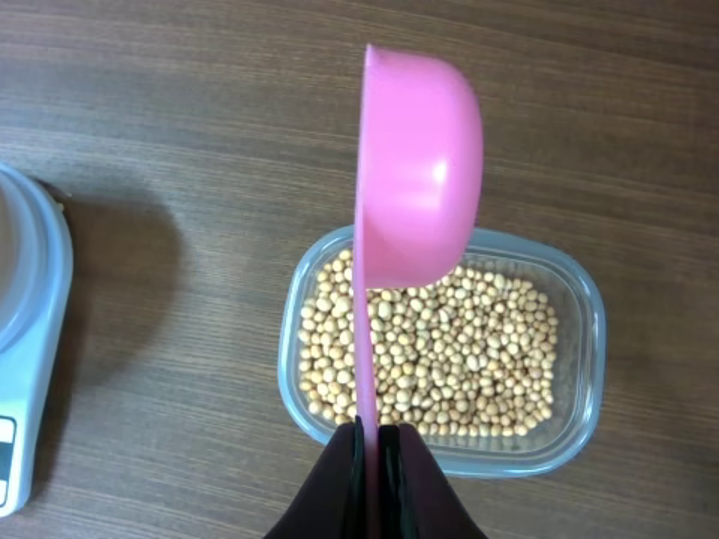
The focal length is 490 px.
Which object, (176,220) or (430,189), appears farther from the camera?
(176,220)

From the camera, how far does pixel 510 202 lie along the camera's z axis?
32.0 centimetres

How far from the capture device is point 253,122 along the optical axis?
34.4cm

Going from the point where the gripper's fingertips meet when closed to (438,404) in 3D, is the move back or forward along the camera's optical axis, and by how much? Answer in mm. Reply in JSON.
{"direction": "forward", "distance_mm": 163}

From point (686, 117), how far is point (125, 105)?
0.39 meters

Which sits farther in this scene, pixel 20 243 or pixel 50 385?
pixel 50 385

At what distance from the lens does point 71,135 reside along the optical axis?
0.35 m

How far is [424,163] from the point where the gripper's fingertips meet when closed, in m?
0.07

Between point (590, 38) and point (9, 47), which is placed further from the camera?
point (9, 47)

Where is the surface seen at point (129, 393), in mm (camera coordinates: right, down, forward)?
(-149, 81, 321)

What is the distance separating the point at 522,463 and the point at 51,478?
0.29 m

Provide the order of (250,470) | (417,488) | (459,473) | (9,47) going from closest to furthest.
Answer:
(417,488)
(459,473)
(250,470)
(9,47)

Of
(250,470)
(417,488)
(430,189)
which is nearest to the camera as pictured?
(417,488)

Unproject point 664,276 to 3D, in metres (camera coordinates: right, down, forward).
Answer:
(0.197, 0.004, 0.304)

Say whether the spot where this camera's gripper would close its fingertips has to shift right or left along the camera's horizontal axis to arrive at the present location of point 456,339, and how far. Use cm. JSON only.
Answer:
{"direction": "right", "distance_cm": 5.0}

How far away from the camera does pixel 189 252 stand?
0.33 m

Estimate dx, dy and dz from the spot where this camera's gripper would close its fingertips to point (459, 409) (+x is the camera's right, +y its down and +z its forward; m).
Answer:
(0.051, 0.041, 0.167)

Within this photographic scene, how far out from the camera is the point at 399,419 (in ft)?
0.82

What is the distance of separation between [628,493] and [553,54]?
292 mm

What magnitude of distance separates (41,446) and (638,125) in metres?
0.45

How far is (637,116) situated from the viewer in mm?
322

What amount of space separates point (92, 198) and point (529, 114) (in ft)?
1.02

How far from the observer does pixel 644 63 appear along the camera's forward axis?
1.074 ft

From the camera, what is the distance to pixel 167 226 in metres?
0.34

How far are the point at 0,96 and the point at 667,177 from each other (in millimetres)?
477

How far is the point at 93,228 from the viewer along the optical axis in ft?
1.12

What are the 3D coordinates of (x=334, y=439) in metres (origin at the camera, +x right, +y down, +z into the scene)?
(-0.004, 0.029, 0.084)
